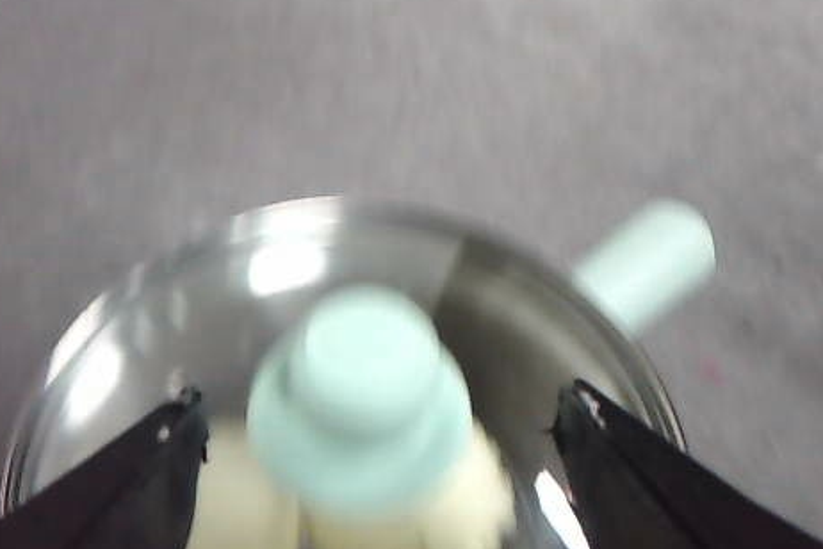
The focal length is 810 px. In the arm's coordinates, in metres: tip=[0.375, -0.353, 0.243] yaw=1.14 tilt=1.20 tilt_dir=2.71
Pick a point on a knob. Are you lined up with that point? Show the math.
Knob: at (357, 394)
Where the gripper would land, going straight down: (384, 527)
Gap right in the picture: about -0.004 m
Gap up in the picture: about 0.014 m
Picture right, in the arm's axes = (cos(yaw), sin(yaw)) = (cos(1.14), sin(1.14)) = (0.418, 0.909)
Picture up, in the arm's axes = (-sin(yaw), cos(yaw)) = (-0.909, 0.418)
Move = gap right * picture right + gap up * picture up = -0.004 * (0.418, 0.909) + 0.014 * (-0.909, 0.418) = (-0.014, 0.002) m
Target = tip + move = (0.375, -0.353) + (-0.014, 0.002) = (0.361, -0.351) m
Distance to move = sqrt((-0.014)^2 + 0.002^2) = 0.014 m
Lined up (within 0.02 m)? 0.014 < 0.02, so yes
